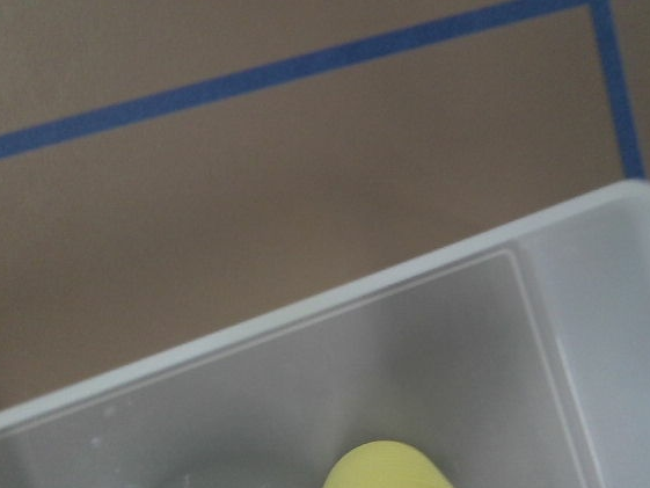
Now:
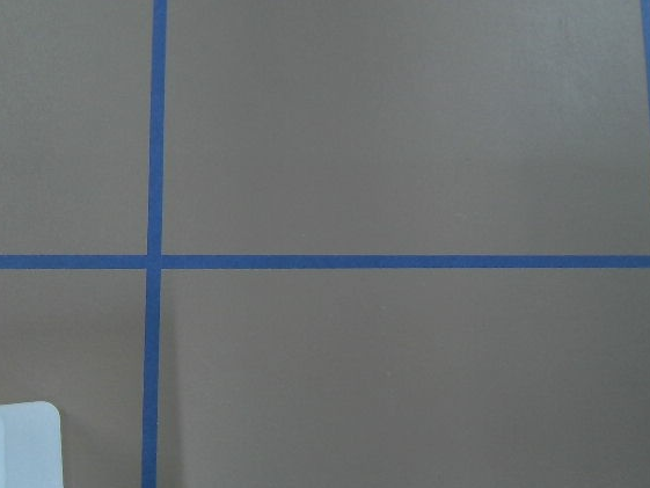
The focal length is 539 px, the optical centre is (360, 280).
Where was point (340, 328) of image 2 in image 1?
out of view
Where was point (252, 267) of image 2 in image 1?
out of view
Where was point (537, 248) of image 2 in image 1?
out of view
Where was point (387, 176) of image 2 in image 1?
out of view
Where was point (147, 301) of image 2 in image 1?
[598, 59]
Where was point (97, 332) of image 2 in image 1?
[542, 120]
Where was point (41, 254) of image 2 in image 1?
[430, 25]
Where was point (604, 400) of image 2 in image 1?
out of view
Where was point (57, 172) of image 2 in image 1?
out of view
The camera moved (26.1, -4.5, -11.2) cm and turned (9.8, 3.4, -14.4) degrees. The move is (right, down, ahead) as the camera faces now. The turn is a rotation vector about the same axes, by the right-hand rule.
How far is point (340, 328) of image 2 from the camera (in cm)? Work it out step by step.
Match in image 1: out of view, so can't triangulate
Estimated depth ~ 39.3 cm
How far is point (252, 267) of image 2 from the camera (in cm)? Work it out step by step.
Match in image 1: out of view, so can't triangulate
Estimated depth ~ 39.1 cm
